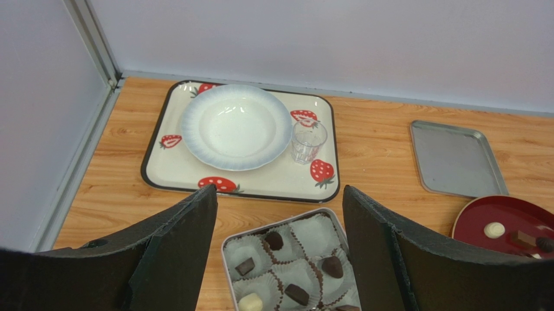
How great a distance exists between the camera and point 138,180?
489 millimetres

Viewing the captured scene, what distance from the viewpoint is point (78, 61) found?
535 mm

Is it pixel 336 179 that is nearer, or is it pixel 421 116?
pixel 336 179

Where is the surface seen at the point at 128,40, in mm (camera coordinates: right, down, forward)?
(-321, -248, 586)

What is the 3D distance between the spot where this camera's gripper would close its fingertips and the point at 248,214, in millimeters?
346

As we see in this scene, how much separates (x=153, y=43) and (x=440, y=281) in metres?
0.67

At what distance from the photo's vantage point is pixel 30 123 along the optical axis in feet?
1.42

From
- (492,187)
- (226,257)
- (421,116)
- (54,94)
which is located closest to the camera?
(226,257)

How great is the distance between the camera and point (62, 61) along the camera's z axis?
49.2 cm

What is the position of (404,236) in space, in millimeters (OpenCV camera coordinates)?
(36, 23, 81)

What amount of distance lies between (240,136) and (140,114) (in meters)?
0.21

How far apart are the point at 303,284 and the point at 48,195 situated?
0.45 m

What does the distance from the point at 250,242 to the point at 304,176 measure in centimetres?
16.9

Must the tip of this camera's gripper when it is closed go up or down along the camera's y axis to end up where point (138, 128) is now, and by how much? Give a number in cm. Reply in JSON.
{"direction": "up", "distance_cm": 7.7}

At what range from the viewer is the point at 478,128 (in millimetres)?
678

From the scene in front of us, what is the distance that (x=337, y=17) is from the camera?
0.55 meters

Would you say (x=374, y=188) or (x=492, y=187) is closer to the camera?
(x=374, y=188)

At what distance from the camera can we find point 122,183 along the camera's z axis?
481 millimetres

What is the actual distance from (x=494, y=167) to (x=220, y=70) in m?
0.65

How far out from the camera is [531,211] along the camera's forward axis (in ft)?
1.78

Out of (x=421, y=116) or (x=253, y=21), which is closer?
(x=253, y=21)

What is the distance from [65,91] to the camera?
1.653 ft

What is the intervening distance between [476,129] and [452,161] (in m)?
0.14

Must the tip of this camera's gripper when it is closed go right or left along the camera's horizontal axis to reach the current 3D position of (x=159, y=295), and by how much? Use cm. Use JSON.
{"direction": "left", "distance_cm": 3.3}

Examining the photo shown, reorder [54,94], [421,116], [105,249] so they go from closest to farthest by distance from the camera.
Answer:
[105,249]
[54,94]
[421,116]

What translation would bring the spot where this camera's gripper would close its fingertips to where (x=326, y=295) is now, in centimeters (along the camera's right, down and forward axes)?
(6.7, 17.9, 25.5)

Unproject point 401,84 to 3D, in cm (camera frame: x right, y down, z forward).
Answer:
(29.2, -18.0, 67.8)
